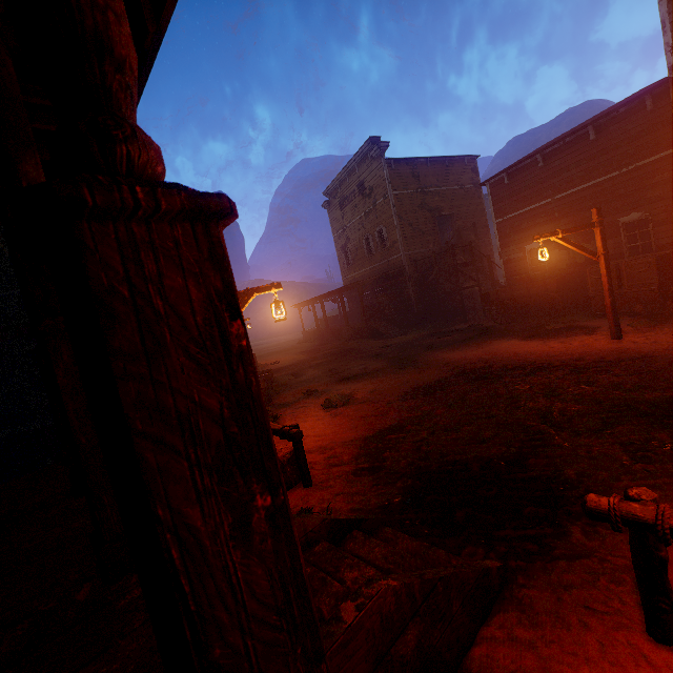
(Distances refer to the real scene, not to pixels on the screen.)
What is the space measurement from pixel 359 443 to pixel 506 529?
2982 millimetres

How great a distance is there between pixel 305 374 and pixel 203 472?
13.3 m

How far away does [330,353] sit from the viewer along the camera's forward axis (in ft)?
62.5

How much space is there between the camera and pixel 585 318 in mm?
12227

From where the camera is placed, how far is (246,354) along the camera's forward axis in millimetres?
752

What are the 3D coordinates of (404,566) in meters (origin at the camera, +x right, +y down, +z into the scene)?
(0.52, 1.76, 2.58)

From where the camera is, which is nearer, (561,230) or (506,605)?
(506,605)

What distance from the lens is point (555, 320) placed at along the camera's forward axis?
13188 mm

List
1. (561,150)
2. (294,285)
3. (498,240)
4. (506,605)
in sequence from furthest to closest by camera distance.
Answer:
(294,285), (498,240), (561,150), (506,605)

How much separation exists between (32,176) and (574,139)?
1769 centimetres

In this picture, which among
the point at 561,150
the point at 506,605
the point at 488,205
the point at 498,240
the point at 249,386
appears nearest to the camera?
the point at 249,386

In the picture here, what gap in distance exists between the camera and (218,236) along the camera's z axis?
73cm

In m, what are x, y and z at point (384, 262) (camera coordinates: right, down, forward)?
(3.49, -5.41, 24.58)

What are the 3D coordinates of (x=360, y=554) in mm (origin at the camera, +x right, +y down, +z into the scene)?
(197, 1819, 2805)

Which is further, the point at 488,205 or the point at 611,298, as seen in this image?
the point at 488,205

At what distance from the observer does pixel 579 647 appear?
6.80 ft

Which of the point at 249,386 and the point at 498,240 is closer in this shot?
the point at 249,386

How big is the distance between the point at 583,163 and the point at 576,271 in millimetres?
4326

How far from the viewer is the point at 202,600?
2.12 ft

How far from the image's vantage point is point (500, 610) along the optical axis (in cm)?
241

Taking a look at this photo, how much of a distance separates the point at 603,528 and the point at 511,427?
231 centimetres

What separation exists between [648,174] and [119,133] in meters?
16.8

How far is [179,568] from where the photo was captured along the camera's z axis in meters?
0.62
